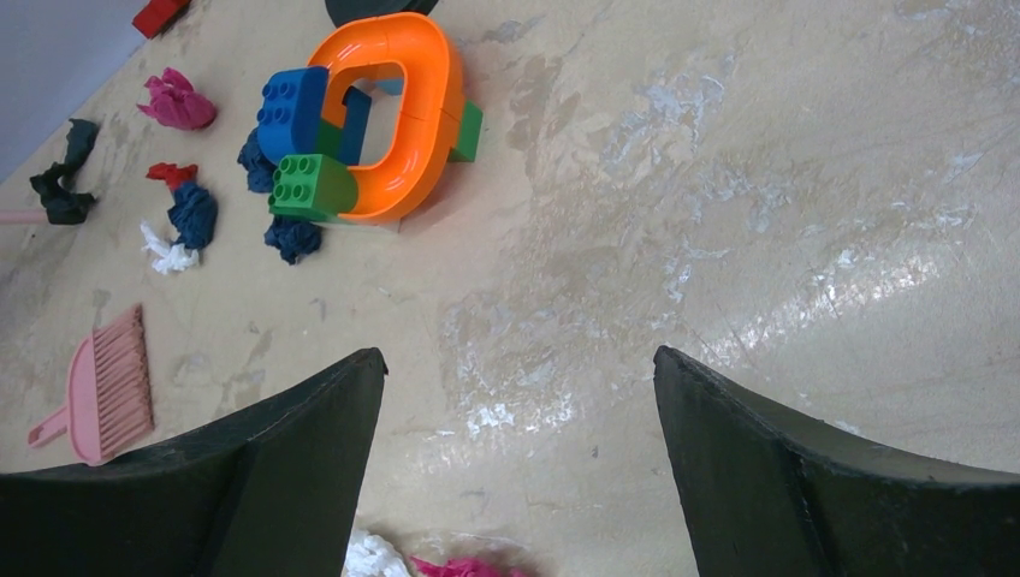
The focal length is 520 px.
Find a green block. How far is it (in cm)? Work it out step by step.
Pixel: (316, 186)
Opposite edges: (274, 180), (356, 195)
Size in the image = sqrt((356 - 274)**2 + (195 - 180)**2) = 83 px
Actual size ~ 4.8 cm
Depth = focal length * actual size / size in the image = 520 * 4.8 / 83 = 30.1 cm
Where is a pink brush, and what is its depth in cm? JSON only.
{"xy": [104, 415], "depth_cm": 45.4}
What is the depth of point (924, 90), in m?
0.216
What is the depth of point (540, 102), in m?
0.301
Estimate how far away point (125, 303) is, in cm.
47.3
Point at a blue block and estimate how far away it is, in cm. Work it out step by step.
Pixel: (295, 87)
Opposite edges: (281, 160), (298, 69)
Size in the image = sqrt((298 - 281)**2 + (160 - 69)**2) = 93 px
Actual size ~ 5.7 cm
Depth = focal length * actual size / size in the image = 520 * 5.7 / 93 = 31.9 cm
